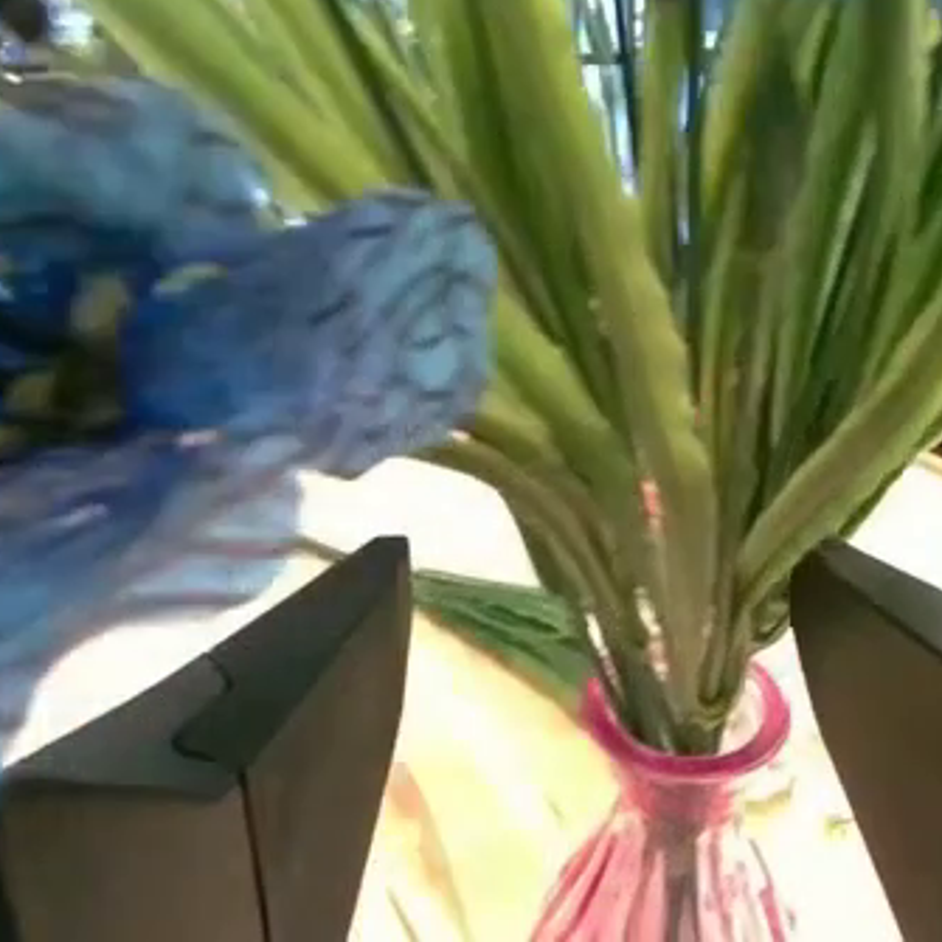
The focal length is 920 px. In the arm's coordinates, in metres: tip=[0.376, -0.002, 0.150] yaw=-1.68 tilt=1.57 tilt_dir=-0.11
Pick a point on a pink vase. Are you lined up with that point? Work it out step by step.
Pink vase: pixel (645, 884)
Where the gripper would land, going straight down: (626, 581)
Offset right in the picture ≈ 0.005 m
Offset up in the picture ≈ 0.029 m, ignoring height (the point only appears below the landing spot because of the viewpoint)
Picture right, in the arm's axes = (cos(yaw), sin(yaw)) = (cos(-1.68), sin(-1.68)) = (-0.109, -0.994)
Picture up, in the arm's axes = (-sin(yaw), cos(yaw)) = (0.994, -0.109)
Move = offset right × picture right + offset up × picture up = 0.005 × (-0.109, -0.994) + 0.029 × (0.994, -0.109) = (0.028, -0.008) m
Target = tip + move = (0.376, -0.002) + (0.028, -0.008) = (0.404, -0.010) m
Length of the move = √(0.028² + (-0.008)²) = 0.029 m
Lined up (within 0.02 m)? 0.029 ≥ 0.02, so no
